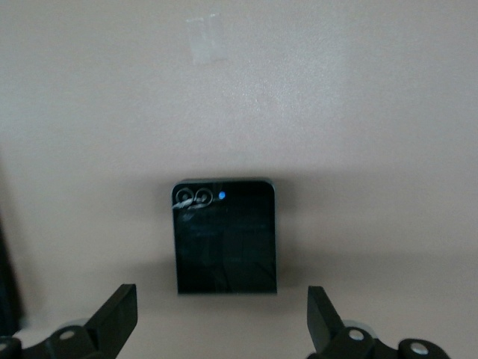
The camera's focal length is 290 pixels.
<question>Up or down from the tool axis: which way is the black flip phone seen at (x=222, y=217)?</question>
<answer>up</answer>
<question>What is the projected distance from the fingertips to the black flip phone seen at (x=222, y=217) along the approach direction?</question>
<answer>1.1 in</answer>
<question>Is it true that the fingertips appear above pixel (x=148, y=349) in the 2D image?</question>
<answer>yes</answer>
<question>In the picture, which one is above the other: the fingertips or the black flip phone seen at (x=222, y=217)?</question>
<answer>the black flip phone seen at (x=222, y=217)</answer>
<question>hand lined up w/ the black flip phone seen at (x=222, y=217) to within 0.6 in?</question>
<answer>no</answer>
